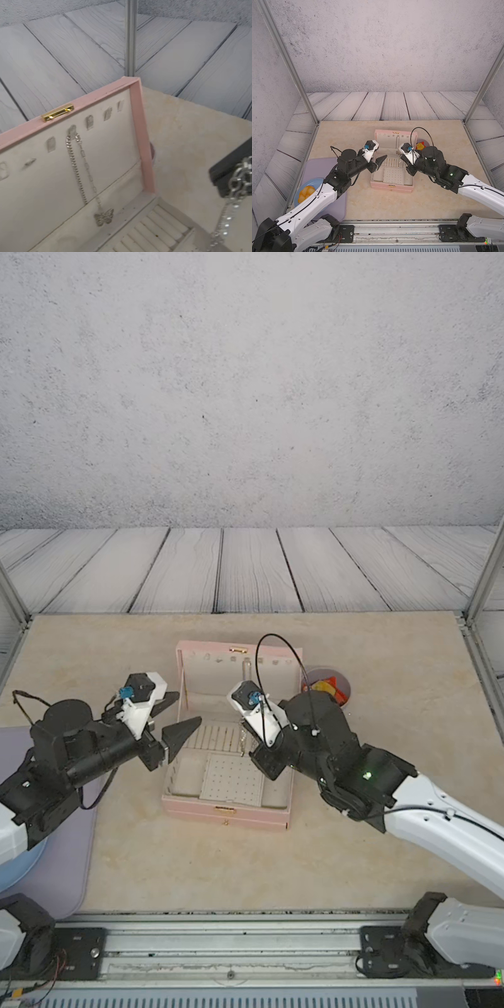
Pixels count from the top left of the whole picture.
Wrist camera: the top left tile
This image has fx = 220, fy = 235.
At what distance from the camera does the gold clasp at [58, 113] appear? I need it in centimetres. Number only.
21.3

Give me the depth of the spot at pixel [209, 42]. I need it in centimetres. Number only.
68.5

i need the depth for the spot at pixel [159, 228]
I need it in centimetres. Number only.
31.1

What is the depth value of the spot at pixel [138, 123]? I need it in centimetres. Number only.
30.1

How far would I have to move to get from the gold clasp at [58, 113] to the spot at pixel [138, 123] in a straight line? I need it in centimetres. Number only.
12.0

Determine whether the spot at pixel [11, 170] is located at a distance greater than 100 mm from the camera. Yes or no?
Yes

